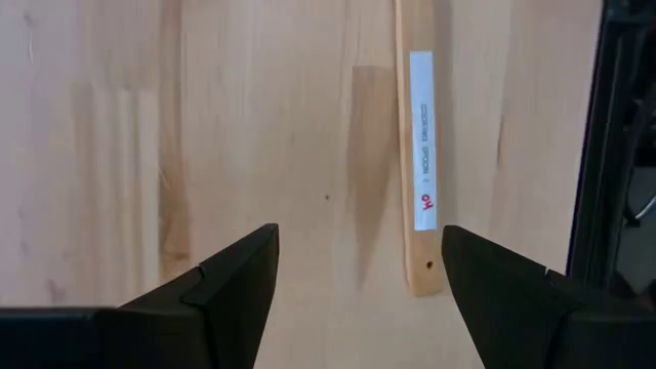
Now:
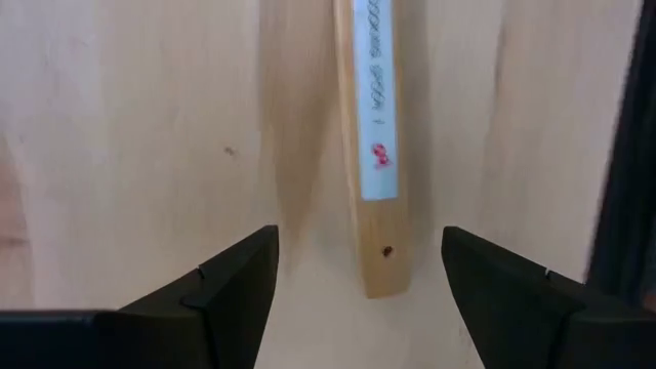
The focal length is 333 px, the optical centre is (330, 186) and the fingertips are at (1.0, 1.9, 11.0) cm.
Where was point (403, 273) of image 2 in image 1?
[440, 279]
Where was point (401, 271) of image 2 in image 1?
[438, 278]
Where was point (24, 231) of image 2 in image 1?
[187, 248]
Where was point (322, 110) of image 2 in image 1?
[388, 172]
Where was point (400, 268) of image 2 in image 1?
[437, 276]
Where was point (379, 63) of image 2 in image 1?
[427, 145]
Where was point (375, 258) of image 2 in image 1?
[421, 270]
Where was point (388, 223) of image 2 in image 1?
[430, 246]
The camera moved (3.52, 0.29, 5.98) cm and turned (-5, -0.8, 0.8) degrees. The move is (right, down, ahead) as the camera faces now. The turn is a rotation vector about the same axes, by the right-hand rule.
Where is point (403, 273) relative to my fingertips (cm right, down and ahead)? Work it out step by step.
In image 1: (440, 279)
Lens distortion: small
With the camera's turn undone = (440, 279) rotated by (5, 0.8, -0.8) degrees = (444, 247)
Shift in x = 444 - 403 = 41 px
Pixels from centre = 444 - 330 = 114 px
Depth = (focal length * move right - pixels from centre * move ahead) / shift = (333 * 3.52 - 114 * 5.98) / 41 = (1172.16 - 681.72) / 41 = 490.44 / 41 = 12.0 cm
Right of the camera = (x - centre x) * depth / focal length = (403 - 330) * 12.0 / 333 = 2.6 cm
Down from the camera = (y - centre y) * depth / focal length = (273 - 186) * 12.0 / 333 = 3.1 cm
Offset = (right, down, depth) - fingertips = (2.6, 3.1, 12.0) - (1.0, 1.9, 11.0) = (1.6, 1.2, 1.0) cm
Between the fingers? maybe
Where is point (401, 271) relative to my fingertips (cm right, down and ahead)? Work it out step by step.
In image 1: (438, 278)
Lens distortion: small
With the camera's turn undone = (438, 278) rotated by (5, 0.8, -0.8) degrees = (442, 246)
Shift in x = 442 - 401 = 41 px
Pixels from centre = 442 - 330 = 112 px
Depth = (focal length * move right - pixels from centre * move ahead) / shift = (333 * 3.52 - 112 * 5.98) / 41 = (1172.16 - 669.76) / 41 = 502.4 / 41 = 12.3 cm
Right of the camera = (x - centre x) * depth / focal length = (401 - 330) * 12.3 / 333 = 2.6 cm
Down from the camera = (y - centre y) * depth / focal length = (271 - 186) * 12.3 / 333 = 3.1 cm
Offset = (right, down, depth) - fingertips = (2.6, 3.1, 12.3) - (1.0, 1.9, 11.0) = (1.6, 1.2, 1.3) cm
Between the fingers? maybe
